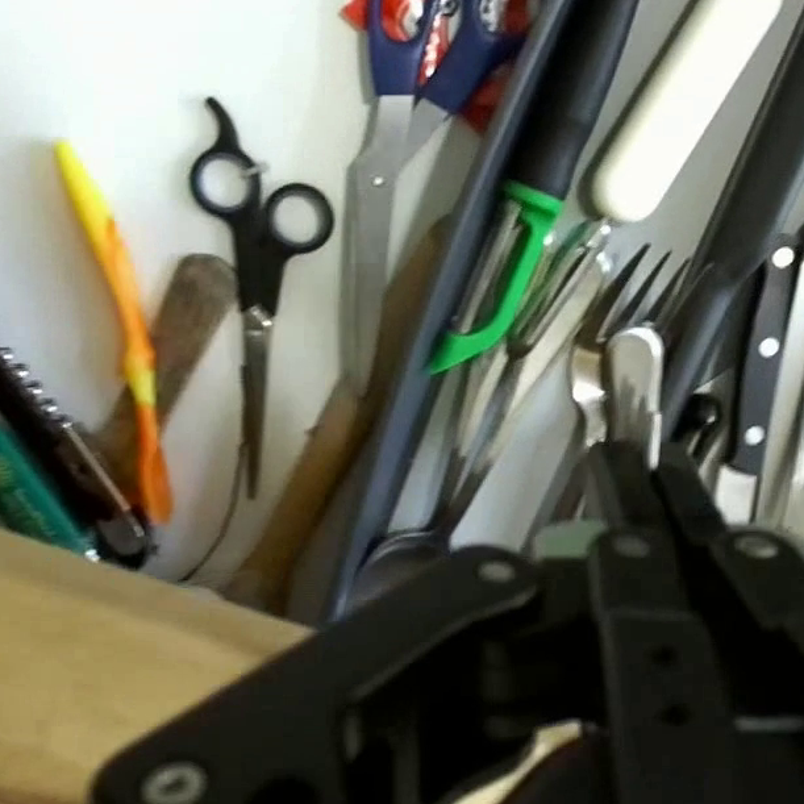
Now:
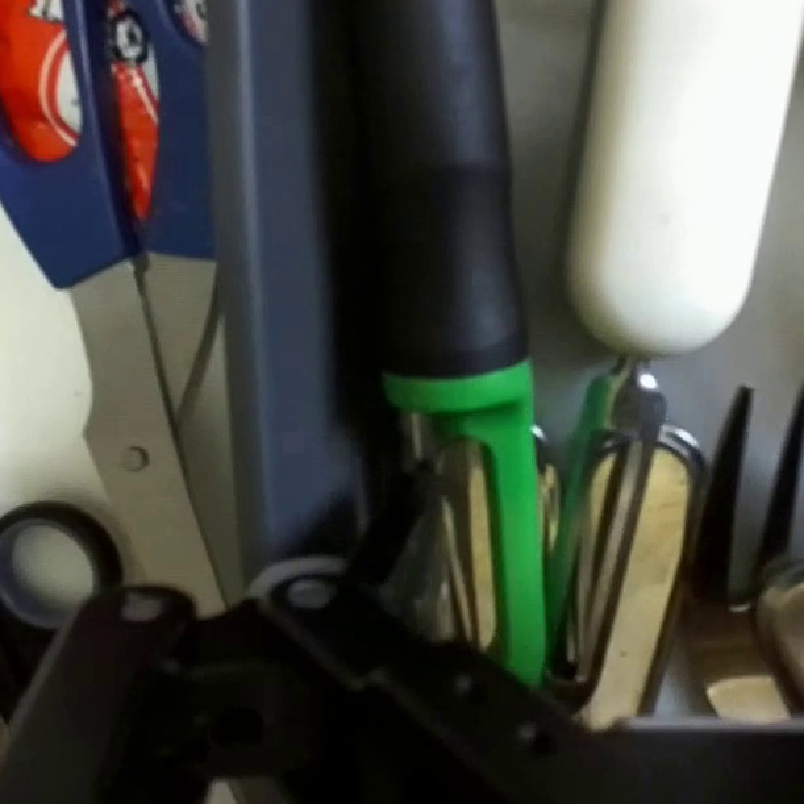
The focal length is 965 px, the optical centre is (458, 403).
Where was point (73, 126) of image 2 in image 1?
[408, 31]
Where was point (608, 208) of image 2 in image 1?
[619, 156]
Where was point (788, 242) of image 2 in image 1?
[670, 202]
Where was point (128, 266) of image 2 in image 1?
[411, 98]
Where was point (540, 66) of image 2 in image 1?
[607, 92]
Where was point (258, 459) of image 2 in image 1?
[471, 192]
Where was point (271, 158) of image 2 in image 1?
[525, 87]
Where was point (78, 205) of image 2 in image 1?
[403, 64]
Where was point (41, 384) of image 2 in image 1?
[331, 133]
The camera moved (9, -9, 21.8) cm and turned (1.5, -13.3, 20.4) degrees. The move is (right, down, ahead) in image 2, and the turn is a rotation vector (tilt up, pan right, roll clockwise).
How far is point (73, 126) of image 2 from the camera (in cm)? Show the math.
Match in image 1: (408, 31)
Lens distortion: small
Without the rotation = (408, 31) rotated by (-1.5, 13.3, -20.4) degrees = (506, 60)
Parallax in x = 506 - 73 = 433 px
Pixels from centre = 506 - 458 = 48 px
Depth = (focal length · move right - pixels from centre · move ahead) / parallax = (965 · 9 - 48 · 21.8) / 433 = (8685 - 1046.4) / 433 = 7638.6 / 433 = 17.6 cm
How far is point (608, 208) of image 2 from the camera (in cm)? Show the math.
Match in image 1: (619, 156)
Lens distortion: small
Without the rotation = (619, 156) rotated by (-1.5, 13.3, -20.4) degrees = (756, 86)
Parallax in x = 756 - 608 = 148 px
Pixels from centre = 756 - 458 = 298 px
Depth = (focal length · move right - pixels from centre · move ahead) / parallax = (965 · 9 - 298 · 21.8) / 148 = (8685 - 6496.4) / 148 = 2188.6 / 148 = 14.8 cm
